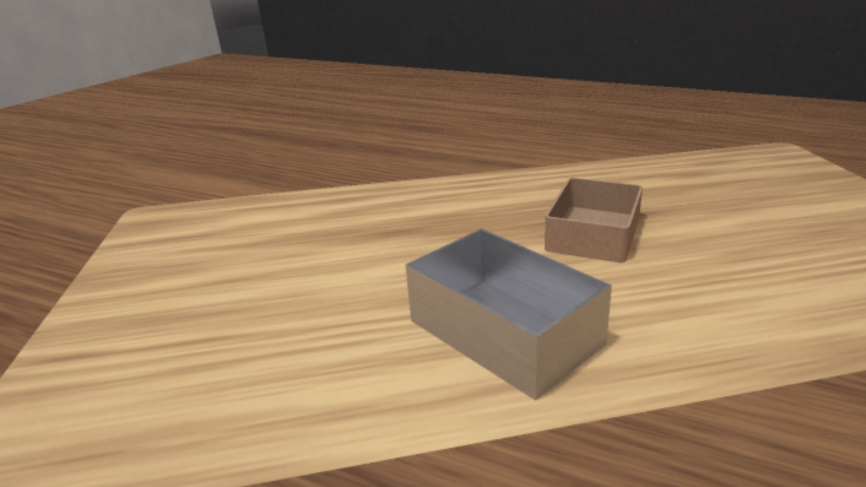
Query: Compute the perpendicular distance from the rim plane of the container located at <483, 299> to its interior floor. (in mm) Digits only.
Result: 32
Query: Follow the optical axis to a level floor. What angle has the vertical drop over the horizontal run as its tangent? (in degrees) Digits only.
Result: 28
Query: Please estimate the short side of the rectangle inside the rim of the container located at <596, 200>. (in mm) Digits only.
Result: 46
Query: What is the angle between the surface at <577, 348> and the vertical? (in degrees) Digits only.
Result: 0
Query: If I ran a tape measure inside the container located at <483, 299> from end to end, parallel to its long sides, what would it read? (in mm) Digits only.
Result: 79
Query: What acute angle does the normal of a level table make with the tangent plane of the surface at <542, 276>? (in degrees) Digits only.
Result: 0
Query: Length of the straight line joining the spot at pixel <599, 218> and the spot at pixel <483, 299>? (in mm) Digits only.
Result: 120
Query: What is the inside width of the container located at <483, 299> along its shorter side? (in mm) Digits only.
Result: 48
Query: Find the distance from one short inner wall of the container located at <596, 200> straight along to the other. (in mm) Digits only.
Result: 62
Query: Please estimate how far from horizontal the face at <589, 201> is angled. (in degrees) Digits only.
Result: 89
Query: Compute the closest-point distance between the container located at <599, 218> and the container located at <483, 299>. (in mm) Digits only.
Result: 50
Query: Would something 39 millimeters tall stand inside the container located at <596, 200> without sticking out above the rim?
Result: no
